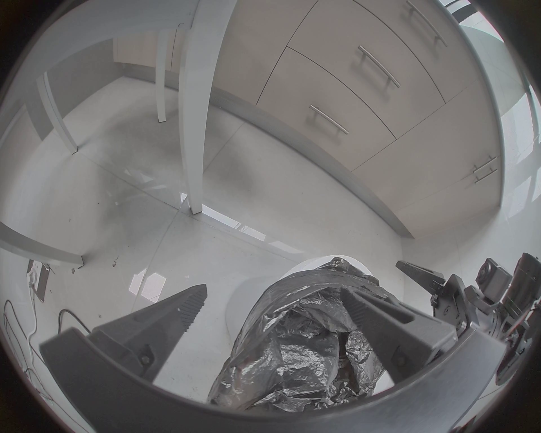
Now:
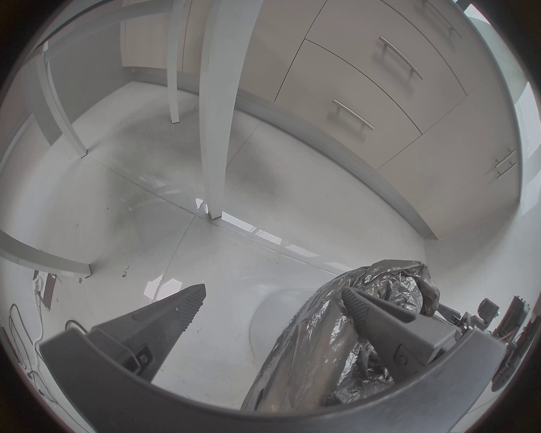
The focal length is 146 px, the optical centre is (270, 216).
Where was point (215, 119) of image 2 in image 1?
[193, 135]
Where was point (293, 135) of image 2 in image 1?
[274, 136]
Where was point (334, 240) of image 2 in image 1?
[307, 236]
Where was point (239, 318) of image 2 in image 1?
[216, 303]
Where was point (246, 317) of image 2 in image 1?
[223, 303]
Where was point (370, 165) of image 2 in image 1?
[346, 166]
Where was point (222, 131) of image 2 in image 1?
[198, 143]
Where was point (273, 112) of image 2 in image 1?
[255, 114]
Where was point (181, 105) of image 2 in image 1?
[168, 104]
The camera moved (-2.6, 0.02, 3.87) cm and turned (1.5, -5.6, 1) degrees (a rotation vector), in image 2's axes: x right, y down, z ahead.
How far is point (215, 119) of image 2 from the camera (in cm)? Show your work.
Match in image 1: (193, 135)
Lens distortion: too large to triangulate
Depth ≈ 11.0 cm
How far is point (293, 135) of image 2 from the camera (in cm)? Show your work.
Match in image 1: (274, 136)
Lens distortion: too large to triangulate
Depth ≈ 54.9 cm
